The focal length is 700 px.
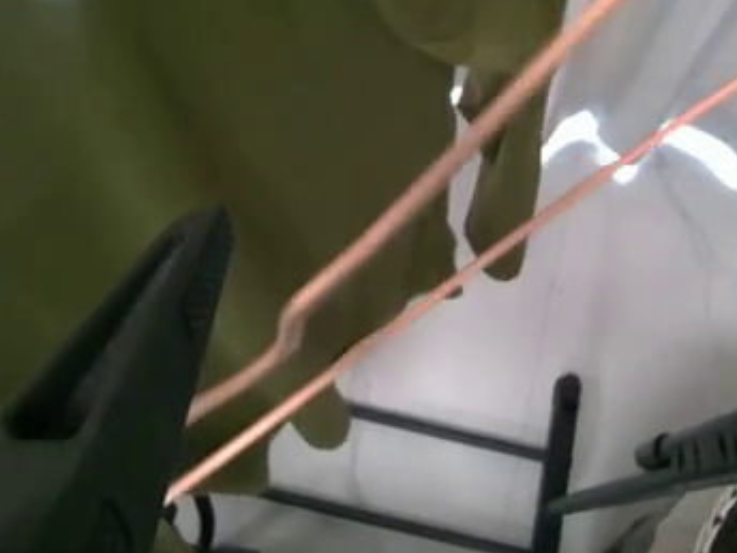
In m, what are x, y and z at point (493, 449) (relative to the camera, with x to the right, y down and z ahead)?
(0.195, 0.264, 1.054)

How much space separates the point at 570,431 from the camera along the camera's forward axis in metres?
1.037

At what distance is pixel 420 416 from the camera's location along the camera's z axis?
3.534ft

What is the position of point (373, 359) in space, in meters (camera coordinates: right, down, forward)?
(0.013, 0.131, 1.114)

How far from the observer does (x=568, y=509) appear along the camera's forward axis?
34.61 inches

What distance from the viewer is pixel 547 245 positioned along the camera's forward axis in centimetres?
119.1

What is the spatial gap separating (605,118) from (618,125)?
0.031m

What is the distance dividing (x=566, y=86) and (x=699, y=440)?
0.878 meters

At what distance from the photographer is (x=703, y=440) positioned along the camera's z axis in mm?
390

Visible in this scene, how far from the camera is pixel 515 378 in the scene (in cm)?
109.4

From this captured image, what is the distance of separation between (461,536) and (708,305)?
583 millimetres

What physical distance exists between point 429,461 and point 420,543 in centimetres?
11.5

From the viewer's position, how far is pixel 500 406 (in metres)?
1.078

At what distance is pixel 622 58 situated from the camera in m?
1.046

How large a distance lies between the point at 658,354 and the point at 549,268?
0.761 feet

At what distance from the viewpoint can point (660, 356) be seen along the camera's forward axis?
44.01 inches

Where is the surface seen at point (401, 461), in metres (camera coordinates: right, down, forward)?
(0.054, 0.280, 1.057)

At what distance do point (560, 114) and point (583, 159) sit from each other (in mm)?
97
